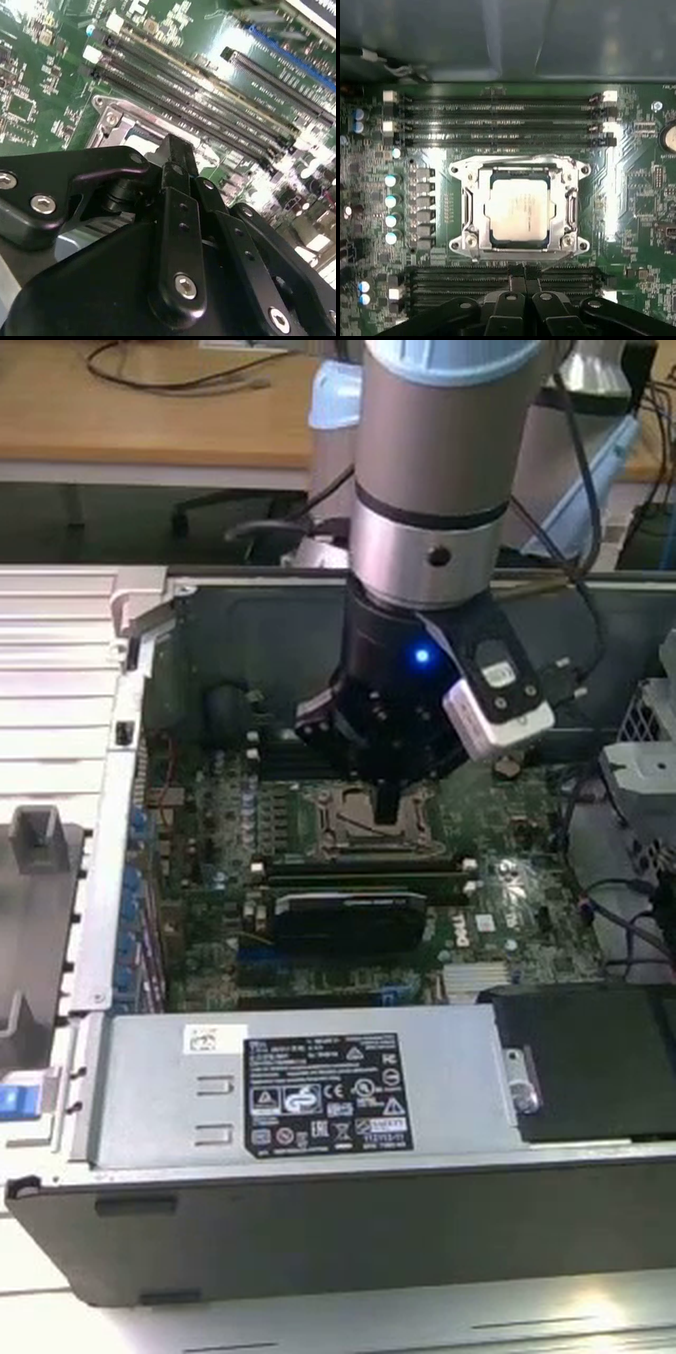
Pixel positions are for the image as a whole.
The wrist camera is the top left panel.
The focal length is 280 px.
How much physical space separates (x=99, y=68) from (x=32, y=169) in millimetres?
111

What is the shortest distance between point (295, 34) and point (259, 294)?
0.368 feet

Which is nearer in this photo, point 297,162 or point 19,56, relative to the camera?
point 19,56

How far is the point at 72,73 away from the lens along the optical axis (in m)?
0.178

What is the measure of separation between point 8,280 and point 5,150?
16.7cm

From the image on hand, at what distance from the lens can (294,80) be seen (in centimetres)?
19.0

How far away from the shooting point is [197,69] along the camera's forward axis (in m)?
0.181

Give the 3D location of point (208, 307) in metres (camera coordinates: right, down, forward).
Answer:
(0.010, 0.035, 0.069)

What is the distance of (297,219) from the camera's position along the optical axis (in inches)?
9.77

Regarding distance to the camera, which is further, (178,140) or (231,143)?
(231,143)

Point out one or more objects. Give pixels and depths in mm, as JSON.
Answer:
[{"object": "motherboard", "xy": [38, 91], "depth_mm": 182}]

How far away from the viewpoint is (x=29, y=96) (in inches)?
7.20

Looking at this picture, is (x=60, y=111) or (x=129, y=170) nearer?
(x=129, y=170)

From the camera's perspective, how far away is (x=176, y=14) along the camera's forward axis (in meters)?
0.165

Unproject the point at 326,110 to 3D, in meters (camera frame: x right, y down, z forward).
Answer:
(0.113, -0.041, 0.202)

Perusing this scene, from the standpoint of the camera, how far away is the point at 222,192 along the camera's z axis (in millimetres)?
228

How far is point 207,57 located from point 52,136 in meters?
0.122

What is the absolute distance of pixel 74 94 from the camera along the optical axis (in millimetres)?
185
